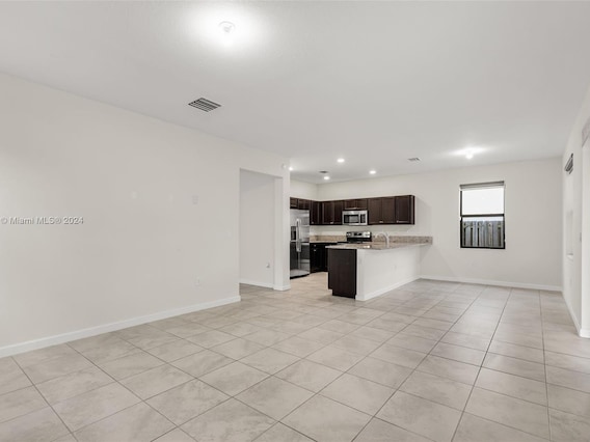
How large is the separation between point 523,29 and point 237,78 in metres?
2.54

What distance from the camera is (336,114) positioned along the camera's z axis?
4.38 metres

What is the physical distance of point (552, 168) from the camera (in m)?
7.02

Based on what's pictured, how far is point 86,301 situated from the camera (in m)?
3.70

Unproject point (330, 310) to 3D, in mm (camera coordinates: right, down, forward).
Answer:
(565, 1440, 5036)

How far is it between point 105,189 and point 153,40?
2.11 meters

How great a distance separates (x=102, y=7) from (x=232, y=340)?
336 cm

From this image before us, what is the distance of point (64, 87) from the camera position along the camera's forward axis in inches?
136

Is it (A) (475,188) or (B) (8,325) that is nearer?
(B) (8,325)

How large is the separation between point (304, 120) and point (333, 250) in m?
2.67

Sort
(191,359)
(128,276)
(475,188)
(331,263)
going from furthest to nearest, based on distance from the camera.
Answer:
(475,188) > (331,263) > (128,276) > (191,359)

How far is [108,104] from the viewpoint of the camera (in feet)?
12.9

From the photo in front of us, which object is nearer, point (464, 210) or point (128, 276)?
point (128, 276)

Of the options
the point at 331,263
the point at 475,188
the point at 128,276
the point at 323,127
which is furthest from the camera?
the point at 475,188

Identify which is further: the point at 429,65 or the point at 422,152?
the point at 422,152

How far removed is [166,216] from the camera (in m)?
4.57

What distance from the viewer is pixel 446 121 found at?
4.71m

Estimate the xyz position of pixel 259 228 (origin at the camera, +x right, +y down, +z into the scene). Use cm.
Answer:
(-83, 18, 711)

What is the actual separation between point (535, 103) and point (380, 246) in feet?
11.5

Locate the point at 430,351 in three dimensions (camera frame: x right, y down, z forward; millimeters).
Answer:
(1455, 1405, 3431)

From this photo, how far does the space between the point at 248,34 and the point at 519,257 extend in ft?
24.9

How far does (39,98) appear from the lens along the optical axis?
11.1ft

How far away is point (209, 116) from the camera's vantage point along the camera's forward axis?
14.5 feet
